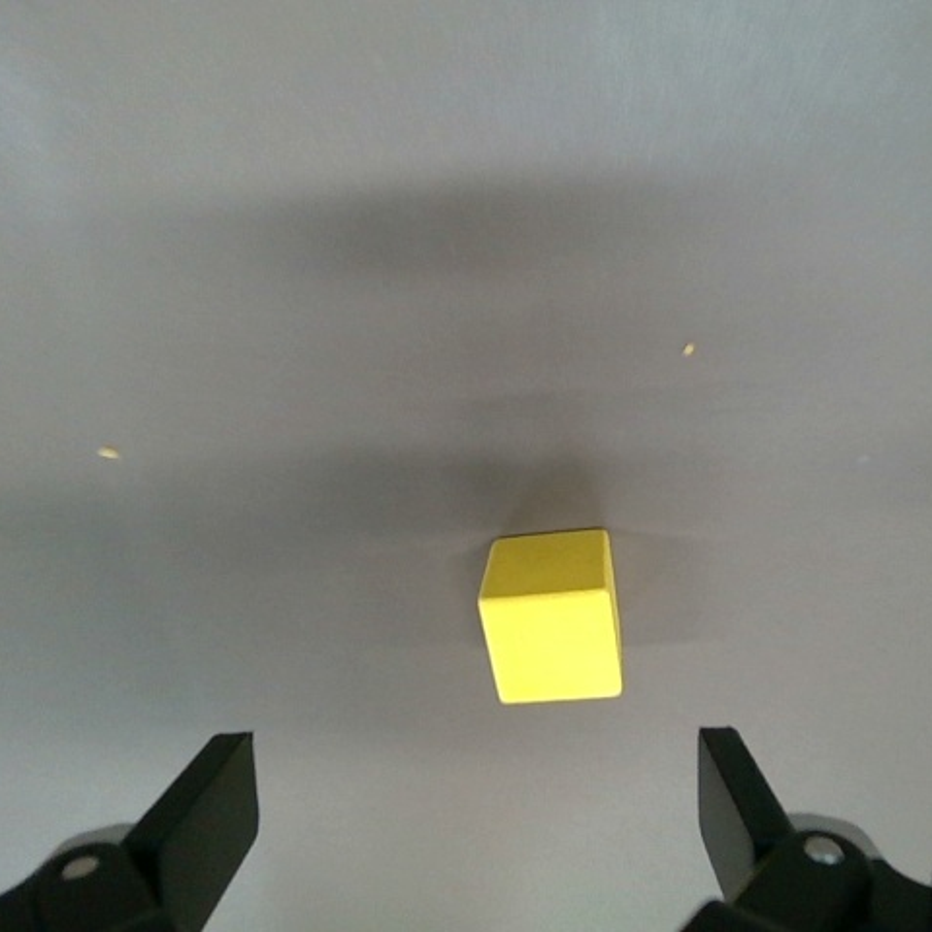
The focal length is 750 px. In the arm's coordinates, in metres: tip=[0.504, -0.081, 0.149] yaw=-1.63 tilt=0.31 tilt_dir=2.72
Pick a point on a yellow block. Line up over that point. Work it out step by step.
Yellow block: at (546, 597)
Going straight down, the gripper lands at: (539, 464)
Error right in the picture: about 0.007 m
Error up in the picture: about -0.031 m
Picture right, in the arm's axes = (cos(yaw), sin(yaw)) = (cos(-1.63), sin(-1.63)) = (-0.059, -0.998)
Picture up, in the arm's axes = (-sin(yaw), cos(yaw)) = (0.998, -0.059)
Move = error right * picture right + error up * picture up = 0.007 * (-0.059, -0.998) + (-0.031) * (0.998, -0.059) = (-0.031, -0.005) m
Target = tip + move = (0.504, -0.081) + (-0.031, -0.005) = (0.473, -0.086) m
Distance to move = sqrt((-0.031)^2 + (-0.005)^2) = 0.031 m
Lined up already (within 0.02 m)? 0.031 >= 0.02, so no
